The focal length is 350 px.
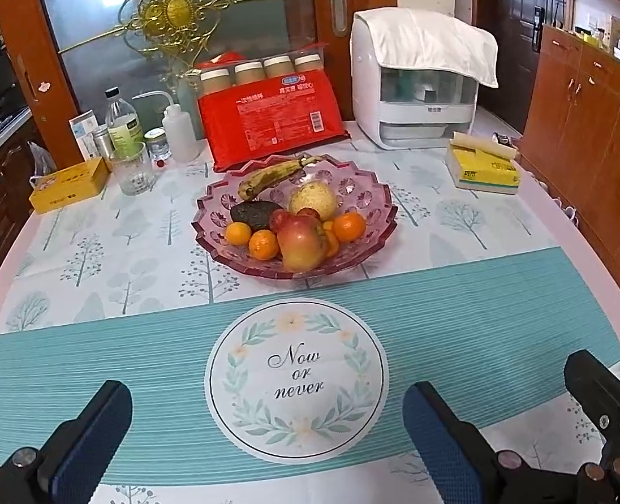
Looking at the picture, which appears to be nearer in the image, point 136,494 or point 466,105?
point 136,494

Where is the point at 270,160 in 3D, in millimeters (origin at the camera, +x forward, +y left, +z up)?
(556, 62, 151)

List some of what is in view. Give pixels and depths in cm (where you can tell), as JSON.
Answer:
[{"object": "banana", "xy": [274, 173], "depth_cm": 52.1}, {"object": "pink glass fruit bowl", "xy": [209, 240]}, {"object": "tabletop", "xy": [464, 296], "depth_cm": 43.4}]

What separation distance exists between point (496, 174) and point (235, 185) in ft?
1.56

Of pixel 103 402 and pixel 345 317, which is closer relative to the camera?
pixel 103 402

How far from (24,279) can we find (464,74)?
91.1 cm

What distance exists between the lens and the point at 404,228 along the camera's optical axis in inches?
20.89

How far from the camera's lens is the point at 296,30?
69.9 cm

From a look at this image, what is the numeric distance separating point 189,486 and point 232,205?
39.0cm

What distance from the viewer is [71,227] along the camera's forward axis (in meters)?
0.57

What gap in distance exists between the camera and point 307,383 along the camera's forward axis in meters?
0.35

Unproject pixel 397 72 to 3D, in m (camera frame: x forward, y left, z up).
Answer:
(0.586, -0.175, 0.342)

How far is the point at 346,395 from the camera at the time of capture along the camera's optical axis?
0.34 meters

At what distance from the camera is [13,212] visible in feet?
4.16

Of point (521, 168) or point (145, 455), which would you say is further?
point (521, 168)

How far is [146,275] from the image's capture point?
1.547ft

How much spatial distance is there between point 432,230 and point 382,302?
172 millimetres

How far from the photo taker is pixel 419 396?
0.329 feet
